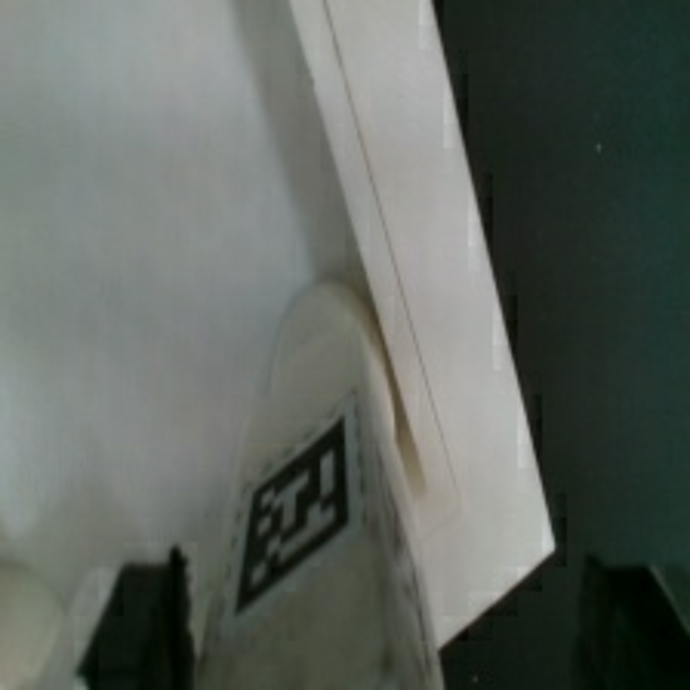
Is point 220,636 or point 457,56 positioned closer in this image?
point 220,636

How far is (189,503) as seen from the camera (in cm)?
15.7

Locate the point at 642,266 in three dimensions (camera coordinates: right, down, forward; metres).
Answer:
(0.092, -0.013, 0.153)

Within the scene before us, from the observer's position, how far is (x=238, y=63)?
0.432 ft

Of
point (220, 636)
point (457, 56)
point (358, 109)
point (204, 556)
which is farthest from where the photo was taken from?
point (204, 556)

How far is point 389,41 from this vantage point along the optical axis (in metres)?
0.11

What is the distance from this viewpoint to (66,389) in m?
0.15

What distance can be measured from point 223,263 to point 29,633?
0.09 meters

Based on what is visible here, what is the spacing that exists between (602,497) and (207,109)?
0.481 feet

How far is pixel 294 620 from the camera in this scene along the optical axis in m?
0.07

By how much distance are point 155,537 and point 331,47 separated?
10.6cm

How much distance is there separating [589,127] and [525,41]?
2.5cm

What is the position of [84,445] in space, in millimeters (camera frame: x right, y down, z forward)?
(-82, 18, 151)

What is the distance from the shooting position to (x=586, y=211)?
0.15m

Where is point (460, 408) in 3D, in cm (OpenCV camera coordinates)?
(2.9, 1.0, 12.7)

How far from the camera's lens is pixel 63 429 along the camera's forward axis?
15.0 cm

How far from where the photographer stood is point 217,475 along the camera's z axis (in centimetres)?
15.5

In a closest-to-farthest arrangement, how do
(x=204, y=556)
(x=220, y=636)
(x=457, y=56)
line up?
1. (x=220, y=636)
2. (x=457, y=56)
3. (x=204, y=556)

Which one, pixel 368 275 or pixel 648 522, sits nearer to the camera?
pixel 368 275

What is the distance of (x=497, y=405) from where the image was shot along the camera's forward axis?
12.7 cm

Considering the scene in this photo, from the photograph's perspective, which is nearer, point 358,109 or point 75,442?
point 358,109

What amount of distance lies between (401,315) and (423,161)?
0.02 metres

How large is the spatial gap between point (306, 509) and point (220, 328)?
0.238 ft
